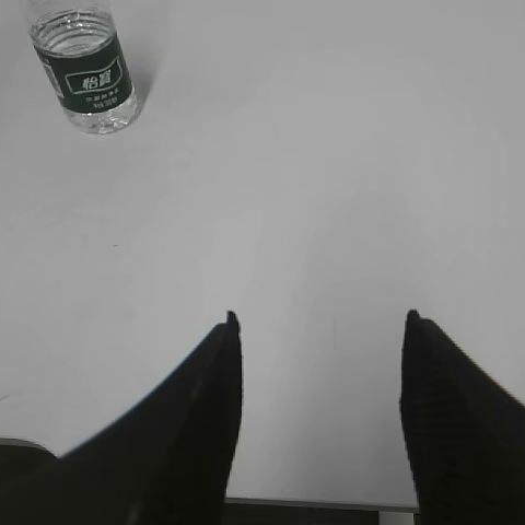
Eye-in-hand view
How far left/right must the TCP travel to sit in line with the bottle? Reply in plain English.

Roughly 16.8 cm to the left.

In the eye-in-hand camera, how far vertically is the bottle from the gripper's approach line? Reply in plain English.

Offset is 2.4 cm up.

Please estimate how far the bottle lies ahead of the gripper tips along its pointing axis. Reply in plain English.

Close to 31.8 cm.

